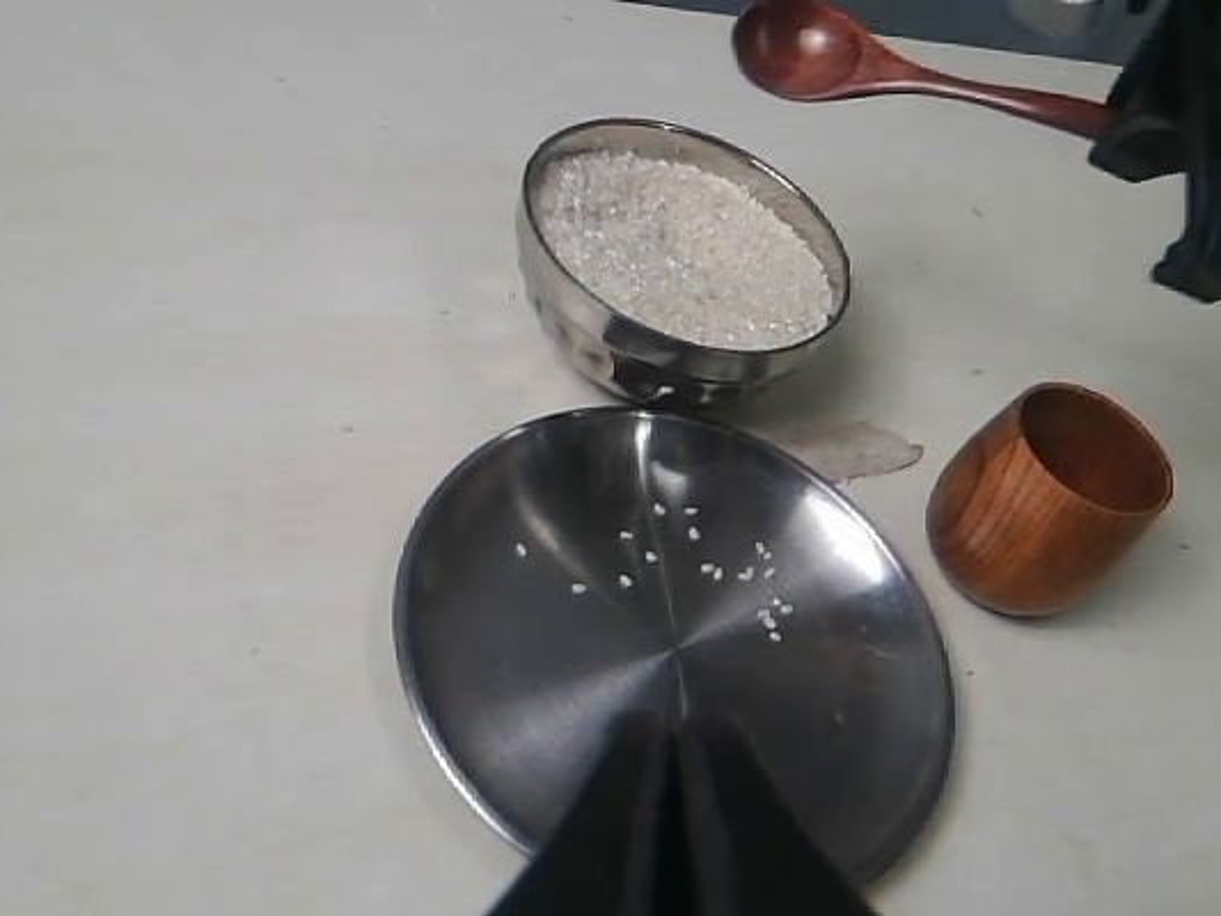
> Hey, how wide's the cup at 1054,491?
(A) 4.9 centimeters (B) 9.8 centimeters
B
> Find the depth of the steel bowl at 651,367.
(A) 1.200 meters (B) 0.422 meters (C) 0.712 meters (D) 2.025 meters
B
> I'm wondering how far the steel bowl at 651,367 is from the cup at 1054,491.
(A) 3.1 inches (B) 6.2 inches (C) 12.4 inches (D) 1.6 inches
B
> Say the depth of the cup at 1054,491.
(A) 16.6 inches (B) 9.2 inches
A
